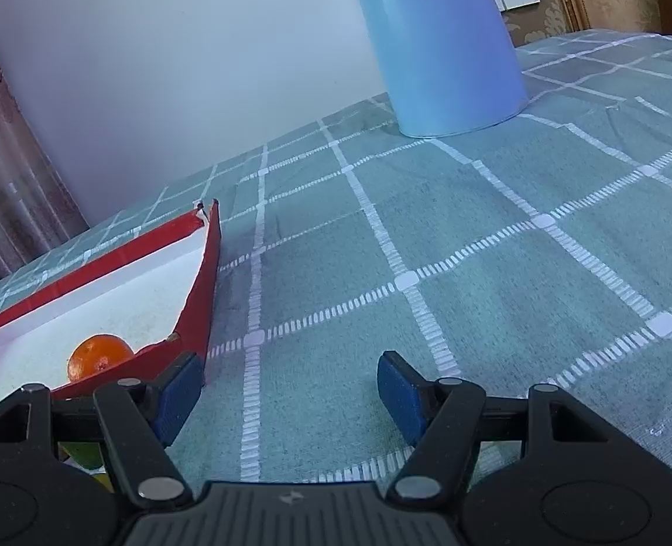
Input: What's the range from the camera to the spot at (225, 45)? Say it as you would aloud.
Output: Ninety-nine centimetres
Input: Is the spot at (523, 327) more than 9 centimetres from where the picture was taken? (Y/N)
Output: Y
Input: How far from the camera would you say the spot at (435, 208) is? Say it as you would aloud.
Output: Twenty-nine centimetres
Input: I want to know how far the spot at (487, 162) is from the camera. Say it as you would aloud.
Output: Thirty-two centimetres
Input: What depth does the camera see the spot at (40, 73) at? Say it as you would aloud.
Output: One hundred five centimetres
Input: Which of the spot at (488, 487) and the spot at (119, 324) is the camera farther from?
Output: The spot at (119, 324)
